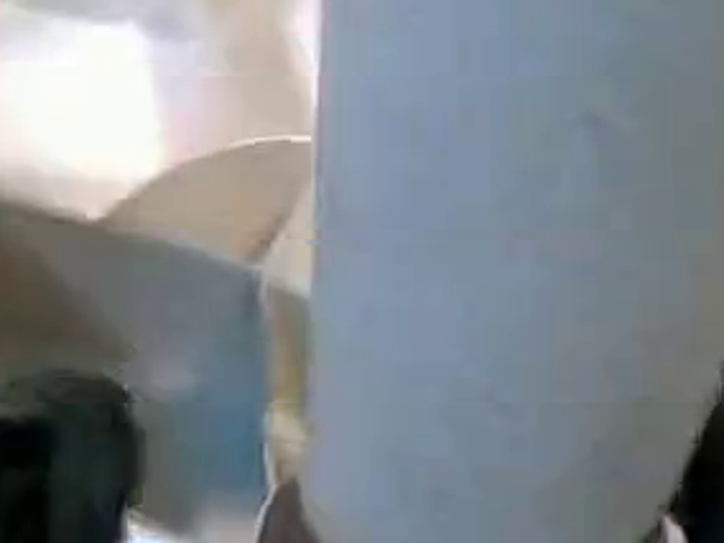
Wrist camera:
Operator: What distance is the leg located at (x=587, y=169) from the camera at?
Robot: 52 millimetres
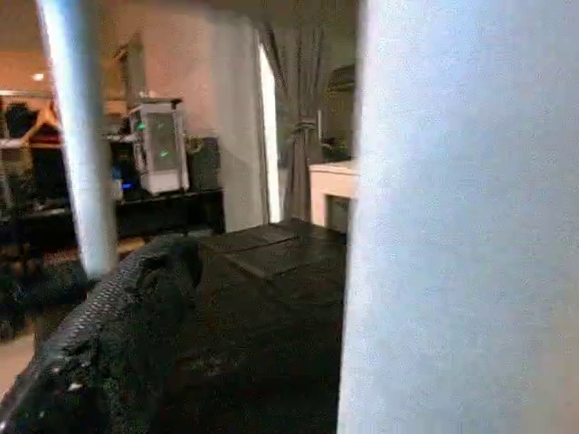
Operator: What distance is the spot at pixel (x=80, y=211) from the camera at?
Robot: 350 millimetres
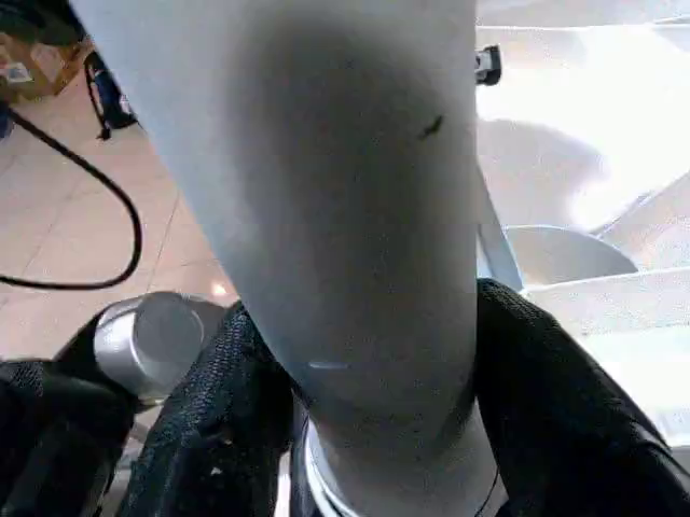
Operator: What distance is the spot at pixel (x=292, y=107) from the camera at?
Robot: 50 millimetres
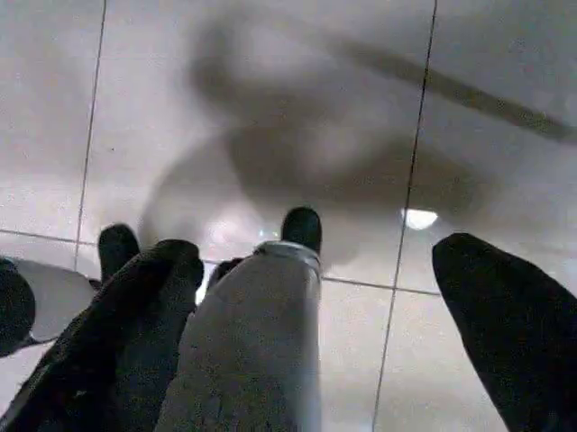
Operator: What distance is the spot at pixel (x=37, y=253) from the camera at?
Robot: 476 millimetres
